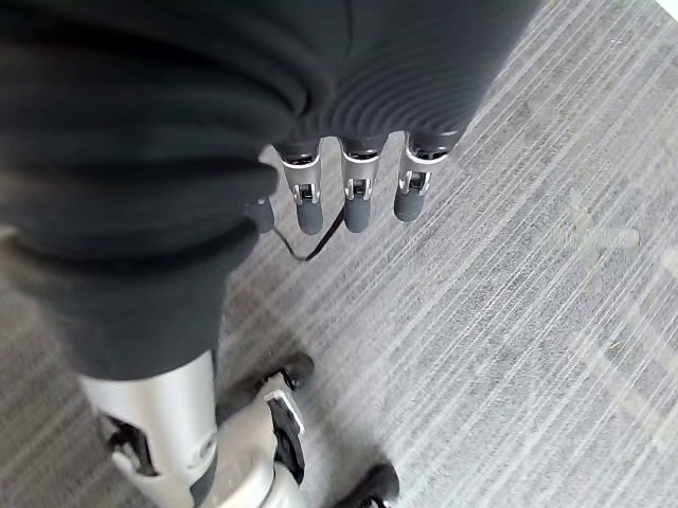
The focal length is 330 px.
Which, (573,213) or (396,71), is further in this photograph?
(573,213)

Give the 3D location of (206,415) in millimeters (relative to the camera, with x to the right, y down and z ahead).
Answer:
(-25, 31, 73)

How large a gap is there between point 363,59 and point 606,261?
0.80 meters

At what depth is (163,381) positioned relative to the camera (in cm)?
6.1

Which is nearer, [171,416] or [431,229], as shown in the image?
[171,416]

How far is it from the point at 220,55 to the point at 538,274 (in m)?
0.73

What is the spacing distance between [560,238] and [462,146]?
0.846 ft

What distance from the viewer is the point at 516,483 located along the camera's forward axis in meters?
0.61

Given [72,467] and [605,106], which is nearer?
[72,467]

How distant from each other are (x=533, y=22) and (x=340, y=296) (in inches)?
25.95

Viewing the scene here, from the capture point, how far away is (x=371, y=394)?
59.3 cm

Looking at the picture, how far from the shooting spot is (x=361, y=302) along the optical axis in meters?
0.60

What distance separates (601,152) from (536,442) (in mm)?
571

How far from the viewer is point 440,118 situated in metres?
0.08

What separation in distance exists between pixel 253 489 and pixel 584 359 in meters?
0.67

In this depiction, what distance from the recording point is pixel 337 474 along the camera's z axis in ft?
1.91

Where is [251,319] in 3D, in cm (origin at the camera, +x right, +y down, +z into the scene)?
(-12.3, 8.4, 57.9)

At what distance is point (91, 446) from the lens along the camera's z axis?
53.9cm

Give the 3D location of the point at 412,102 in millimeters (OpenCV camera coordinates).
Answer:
(19, -36, 72)

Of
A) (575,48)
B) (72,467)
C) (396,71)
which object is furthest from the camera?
(575,48)

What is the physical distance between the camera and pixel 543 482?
61.7cm

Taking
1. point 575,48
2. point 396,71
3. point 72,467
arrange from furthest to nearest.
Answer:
point 575,48 → point 72,467 → point 396,71

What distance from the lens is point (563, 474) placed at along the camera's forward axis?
62.2cm
